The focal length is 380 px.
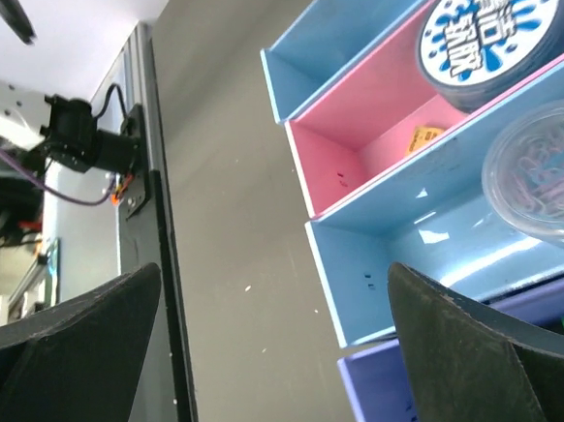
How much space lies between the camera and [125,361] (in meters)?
0.115

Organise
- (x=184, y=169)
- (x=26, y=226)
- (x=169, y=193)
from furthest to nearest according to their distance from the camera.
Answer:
(x=26, y=226), (x=169, y=193), (x=184, y=169)

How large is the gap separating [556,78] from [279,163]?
0.247m

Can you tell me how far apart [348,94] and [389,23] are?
93 mm

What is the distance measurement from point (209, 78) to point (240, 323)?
320 millimetres

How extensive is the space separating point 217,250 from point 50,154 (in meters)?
0.290

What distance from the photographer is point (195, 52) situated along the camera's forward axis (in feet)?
1.805

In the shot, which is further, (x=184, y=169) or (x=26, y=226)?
(x=26, y=226)

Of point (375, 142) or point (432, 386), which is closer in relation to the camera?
point (432, 386)

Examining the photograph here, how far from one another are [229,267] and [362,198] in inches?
8.88

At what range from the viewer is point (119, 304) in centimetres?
11.1

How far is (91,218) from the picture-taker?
0.743m

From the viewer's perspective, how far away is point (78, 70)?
0.811 m

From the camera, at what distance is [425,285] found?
116 mm

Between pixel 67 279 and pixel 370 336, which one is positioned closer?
pixel 370 336

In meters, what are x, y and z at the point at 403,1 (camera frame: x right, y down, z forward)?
(0.088, -0.152, 0.277)

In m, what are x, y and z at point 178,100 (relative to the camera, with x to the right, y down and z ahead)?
(-0.152, -0.164, 0.564)

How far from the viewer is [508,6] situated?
0.166 metres

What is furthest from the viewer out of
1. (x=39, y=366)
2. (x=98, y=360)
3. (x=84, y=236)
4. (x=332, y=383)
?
(x=84, y=236)

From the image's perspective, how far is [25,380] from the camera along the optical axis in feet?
0.231

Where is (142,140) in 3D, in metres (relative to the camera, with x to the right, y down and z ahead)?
(-0.221, -0.111, 0.605)

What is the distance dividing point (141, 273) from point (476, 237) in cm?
19.0

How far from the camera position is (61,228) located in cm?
89.4
